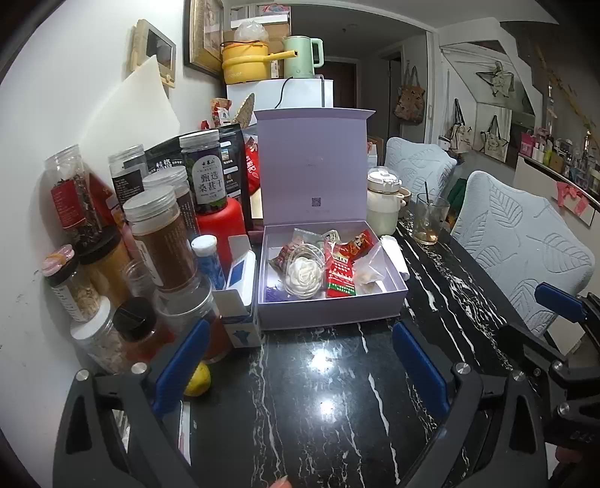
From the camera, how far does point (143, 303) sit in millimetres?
232

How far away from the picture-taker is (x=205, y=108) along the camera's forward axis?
31.71 inches

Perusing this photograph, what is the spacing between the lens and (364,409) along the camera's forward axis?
22.5 cm

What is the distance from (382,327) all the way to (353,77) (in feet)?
13.762

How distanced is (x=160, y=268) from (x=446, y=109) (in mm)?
2346

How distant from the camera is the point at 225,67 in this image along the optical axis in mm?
768

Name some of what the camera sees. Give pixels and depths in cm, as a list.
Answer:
- white fabric flower (303,273): 37.3 cm

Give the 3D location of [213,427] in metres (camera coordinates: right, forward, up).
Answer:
(-0.102, 0.204, -0.209)

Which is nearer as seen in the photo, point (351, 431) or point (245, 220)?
point (351, 431)

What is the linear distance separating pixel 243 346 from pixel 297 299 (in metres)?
0.117

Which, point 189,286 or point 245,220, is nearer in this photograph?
point 189,286

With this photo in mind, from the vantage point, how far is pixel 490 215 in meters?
0.445

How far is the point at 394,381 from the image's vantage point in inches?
9.91

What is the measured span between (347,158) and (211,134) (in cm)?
27.7

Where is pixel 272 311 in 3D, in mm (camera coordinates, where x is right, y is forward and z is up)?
(-36, 310, -80)

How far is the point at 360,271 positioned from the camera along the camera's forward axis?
0.388m

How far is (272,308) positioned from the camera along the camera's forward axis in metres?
0.306

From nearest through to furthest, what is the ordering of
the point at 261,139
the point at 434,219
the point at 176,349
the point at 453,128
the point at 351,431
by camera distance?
the point at 176,349 < the point at 351,431 < the point at 261,139 < the point at 434,219 < the point at 453,128
